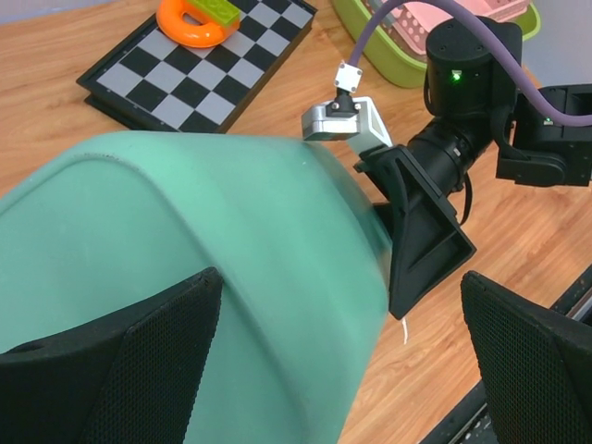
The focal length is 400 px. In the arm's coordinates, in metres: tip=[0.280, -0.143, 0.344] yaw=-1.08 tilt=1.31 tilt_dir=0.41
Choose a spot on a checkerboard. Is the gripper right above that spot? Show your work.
Checkerboard: pixel (166, 87)
Going straight down, the gripper lands at: (255, 360)
Gap right in the image ~ -0.145 m
Gap up in the image ~ 0.305 m
Image right, in the arm's axes = (cos(yaw), sin(yaw)) = (cos(-1.08), sin(-1.08)) = (0.471, -0.882)
Image up, in the arm's axes = (-sin(yaw), cos(yaw)) = (0.882, 0.471)
Move = gap right * image right + gap up * image up = -0.145 * (0.471, -0.882) + 0.305 * (0.882, 0.471) = (0.201, 0.272) m
Target = tip + move = (0.280, -0.143) + (0.201, 0.272) = (0.481, 0.129) m
Length of the move = sqrt(0.201**2 + 0.272**2) = 0.338 m
Lined up (within 0.02 m)? 0.338 >= 0.02, so no
